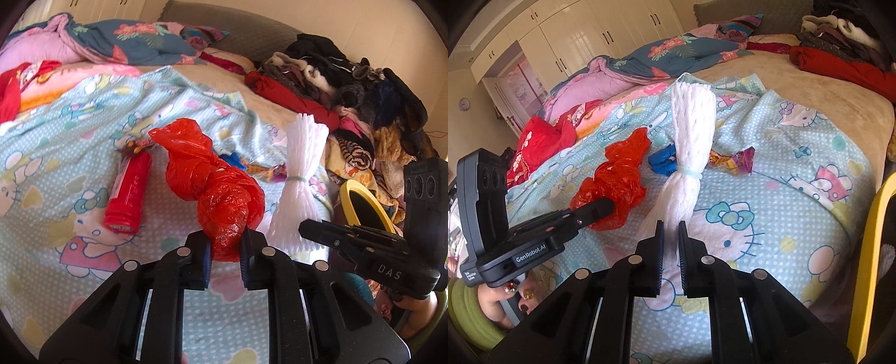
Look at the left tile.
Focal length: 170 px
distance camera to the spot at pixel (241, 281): 130 mm
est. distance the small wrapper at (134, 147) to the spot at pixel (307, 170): 181 mm
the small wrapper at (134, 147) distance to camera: 166 mm
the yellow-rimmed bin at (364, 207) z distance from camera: 369 mm
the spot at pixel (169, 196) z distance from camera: 179 mm
